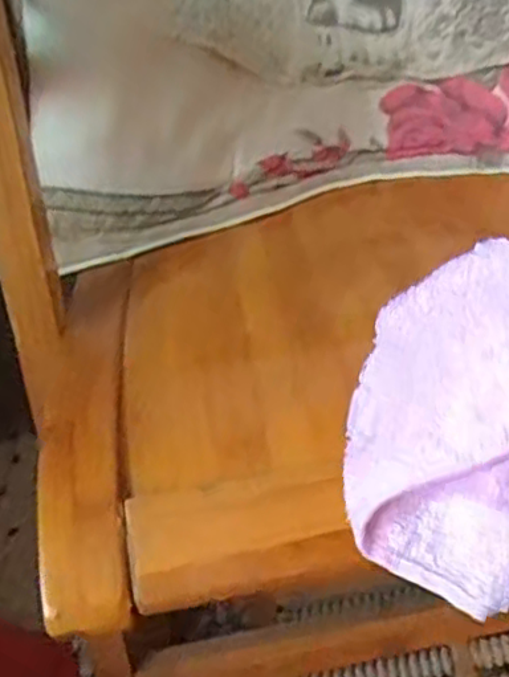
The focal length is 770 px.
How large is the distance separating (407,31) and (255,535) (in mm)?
427

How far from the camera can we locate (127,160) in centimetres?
53.2

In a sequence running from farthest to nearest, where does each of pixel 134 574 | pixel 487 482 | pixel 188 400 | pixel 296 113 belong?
1. pixel 296 113
2. pixel 188 400
3. pixel 134 574
4. pixel 487 482

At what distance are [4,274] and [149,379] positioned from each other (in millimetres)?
102

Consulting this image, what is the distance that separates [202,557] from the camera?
34.4cm

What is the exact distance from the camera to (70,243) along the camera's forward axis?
0.515 m

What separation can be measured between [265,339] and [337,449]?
0.090 m

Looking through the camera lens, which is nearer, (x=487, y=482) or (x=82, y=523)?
(x=487, y=482)

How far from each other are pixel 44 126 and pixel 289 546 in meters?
0.319

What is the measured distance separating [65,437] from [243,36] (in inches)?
14.01

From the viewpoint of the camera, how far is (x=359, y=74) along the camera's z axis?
590 mm

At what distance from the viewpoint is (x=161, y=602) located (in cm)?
34.1

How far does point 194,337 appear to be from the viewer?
1.429 feet

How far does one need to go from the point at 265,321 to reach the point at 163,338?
0.058 metres

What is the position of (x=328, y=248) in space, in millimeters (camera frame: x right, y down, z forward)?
(49, -60, 507)

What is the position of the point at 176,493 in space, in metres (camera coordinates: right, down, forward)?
(-0.034, 0.070, 0.356)

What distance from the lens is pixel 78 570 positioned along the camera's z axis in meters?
0.343

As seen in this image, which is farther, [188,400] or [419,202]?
[419,202]

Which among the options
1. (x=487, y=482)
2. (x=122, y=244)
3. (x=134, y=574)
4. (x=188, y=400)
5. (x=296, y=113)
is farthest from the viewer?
(x=296, y=113)

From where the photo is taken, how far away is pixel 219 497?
1.160 ft

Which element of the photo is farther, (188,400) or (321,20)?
(321,20)

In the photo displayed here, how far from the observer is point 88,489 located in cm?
35.6

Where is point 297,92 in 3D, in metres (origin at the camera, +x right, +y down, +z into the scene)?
(0.034, -0.193, 0.589)
